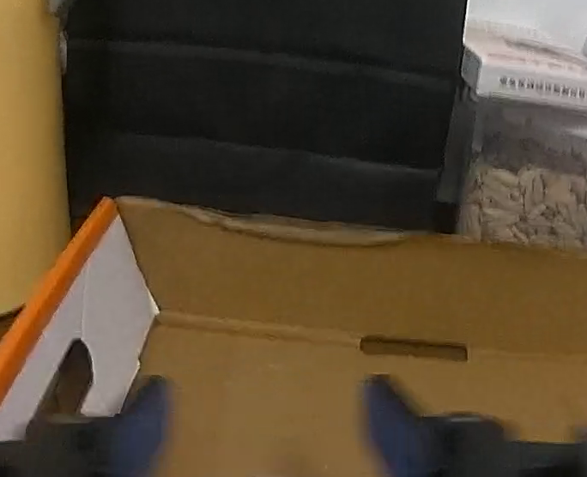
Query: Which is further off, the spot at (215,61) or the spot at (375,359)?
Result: The spot at (215,61) is the more distant one.
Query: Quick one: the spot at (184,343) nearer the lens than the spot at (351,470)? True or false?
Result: false
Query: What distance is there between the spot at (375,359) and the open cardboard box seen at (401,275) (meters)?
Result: I get 0.047 meters.
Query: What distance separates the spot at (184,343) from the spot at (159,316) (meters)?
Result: It's about 0.023 meters.
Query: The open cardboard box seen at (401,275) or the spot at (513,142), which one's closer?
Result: The open cardboard box seen at (401,275) is closer to the camera.
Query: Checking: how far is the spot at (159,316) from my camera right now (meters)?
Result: 0.333 meters or so.
